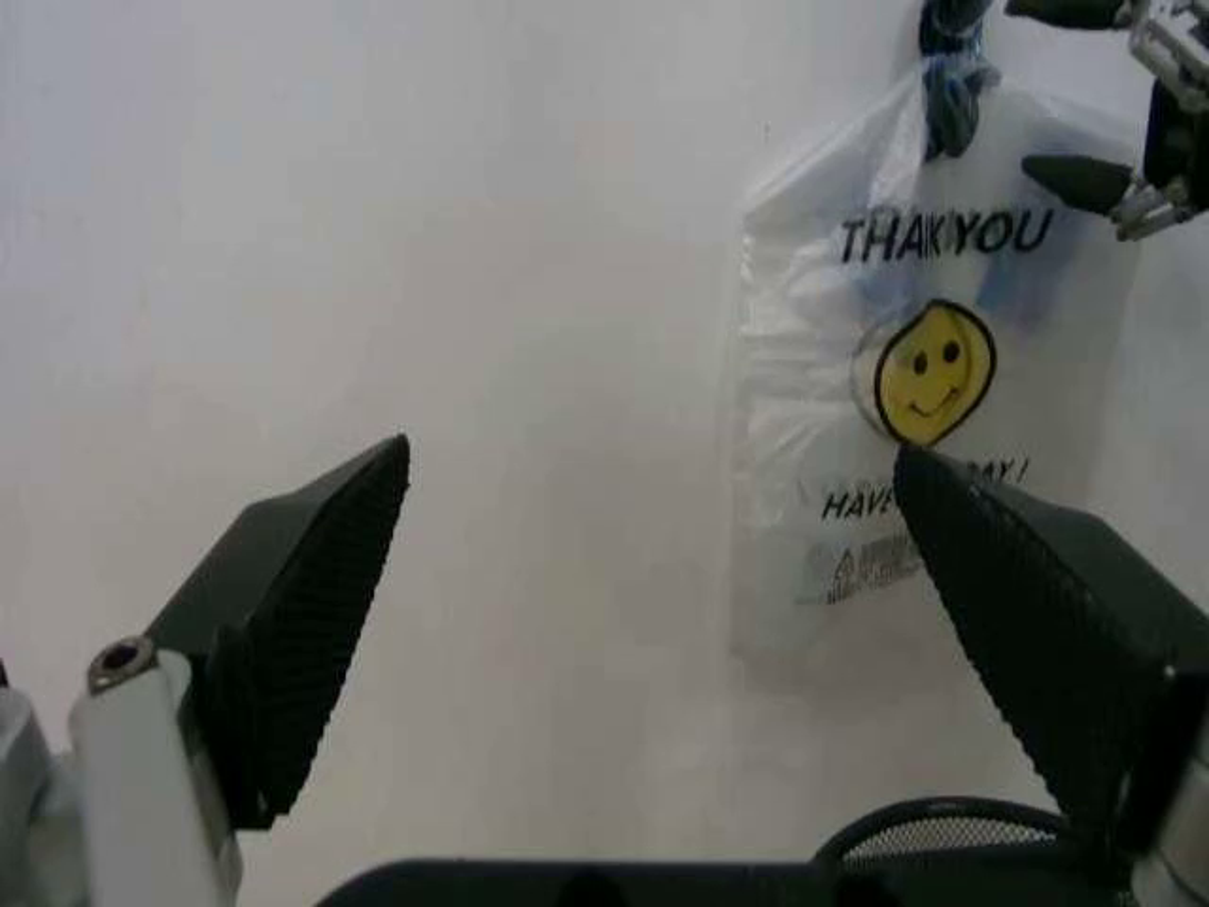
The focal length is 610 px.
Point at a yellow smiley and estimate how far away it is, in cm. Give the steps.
Position in the image: (934, 376)
Opposite edges: (884, 423), (983, 324)
Size in the image = √((983 − 884)² + (423 − 324)²) = 140 px
Real size ≈ 11.1 cm
Depth = focal length × real size ÷ size in the image = 610 × 11.1 ÷ 140 = 48.4 cm
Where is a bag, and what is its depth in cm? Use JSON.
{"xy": [930, 303], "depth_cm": 46.9}
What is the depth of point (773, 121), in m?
0.46
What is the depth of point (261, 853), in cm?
57.4
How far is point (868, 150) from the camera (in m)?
0.45
